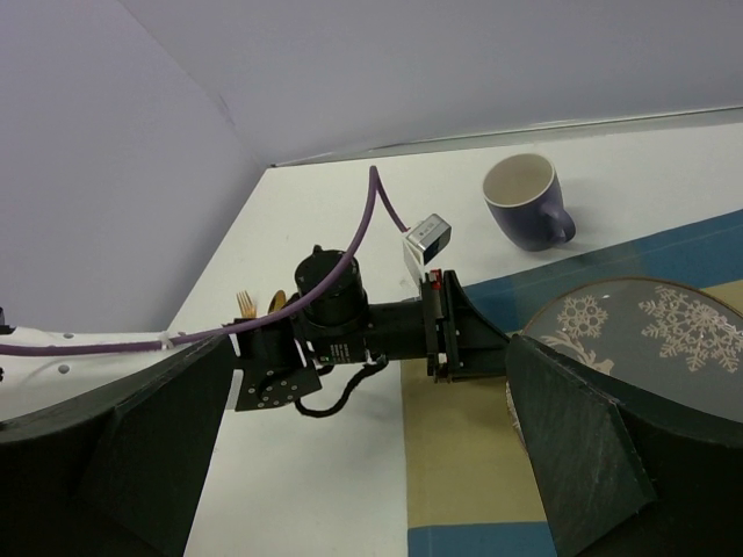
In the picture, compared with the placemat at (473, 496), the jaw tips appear higher.
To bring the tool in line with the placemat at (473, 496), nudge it right.
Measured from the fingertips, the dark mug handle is 38.6 cm away.
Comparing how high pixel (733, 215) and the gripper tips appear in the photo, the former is higher.
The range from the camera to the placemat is 43.7 cm.
